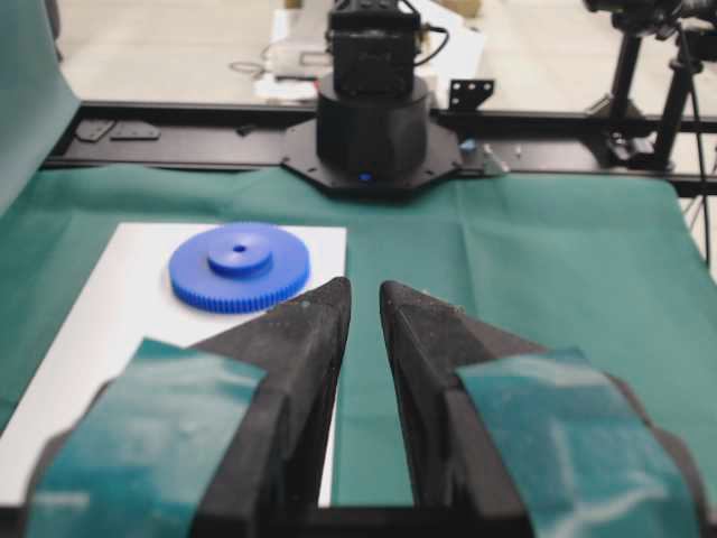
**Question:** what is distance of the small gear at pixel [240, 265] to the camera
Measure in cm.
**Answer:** Depth: 57.2 cm.

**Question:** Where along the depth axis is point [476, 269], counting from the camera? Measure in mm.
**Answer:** Approximately 612 mm.

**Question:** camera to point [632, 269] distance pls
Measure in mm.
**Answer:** About 615 mm.

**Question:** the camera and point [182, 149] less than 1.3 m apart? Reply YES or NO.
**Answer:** YES

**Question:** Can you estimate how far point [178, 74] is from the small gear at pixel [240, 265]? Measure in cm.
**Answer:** approx 221.5 cm

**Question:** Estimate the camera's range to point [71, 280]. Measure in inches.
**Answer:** 24.1 in, roughly.

